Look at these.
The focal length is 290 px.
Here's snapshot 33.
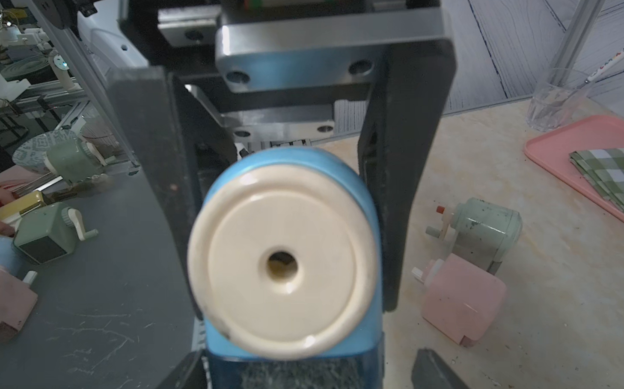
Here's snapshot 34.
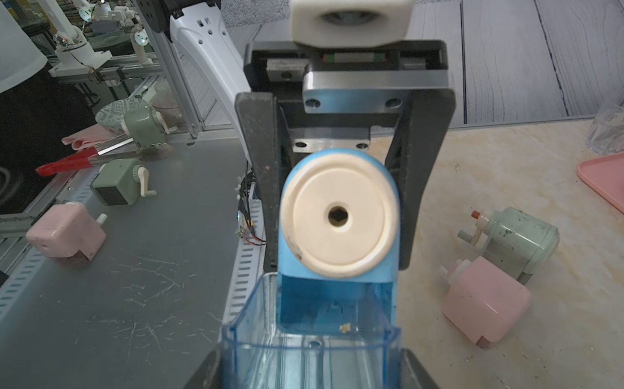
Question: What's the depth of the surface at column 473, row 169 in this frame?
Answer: 20.7 inches

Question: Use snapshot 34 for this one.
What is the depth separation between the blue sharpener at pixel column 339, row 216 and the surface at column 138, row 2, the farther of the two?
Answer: 8.1 inches

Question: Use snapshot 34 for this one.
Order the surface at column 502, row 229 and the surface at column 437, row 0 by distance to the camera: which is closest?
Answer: the surface at column 502, row 229

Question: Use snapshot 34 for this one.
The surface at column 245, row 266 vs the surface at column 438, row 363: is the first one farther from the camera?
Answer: yes

